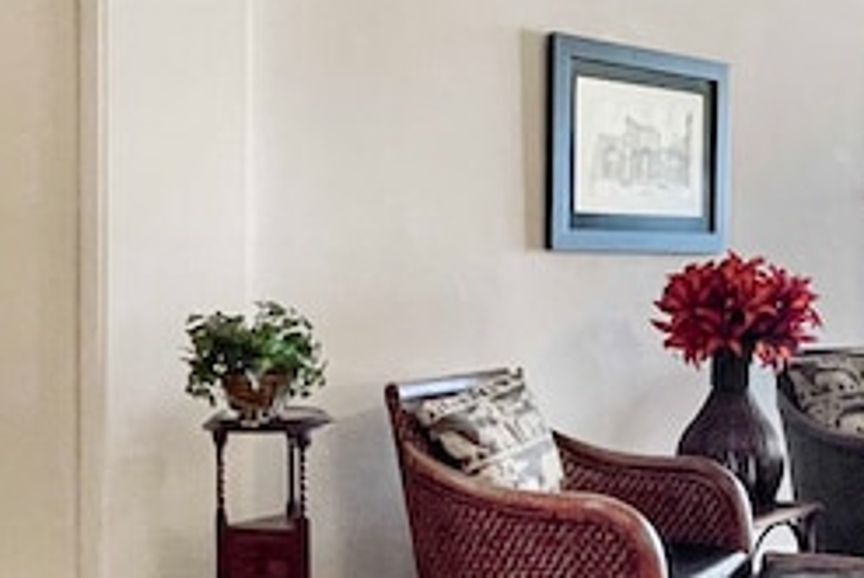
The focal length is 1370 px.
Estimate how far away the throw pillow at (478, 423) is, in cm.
325.2
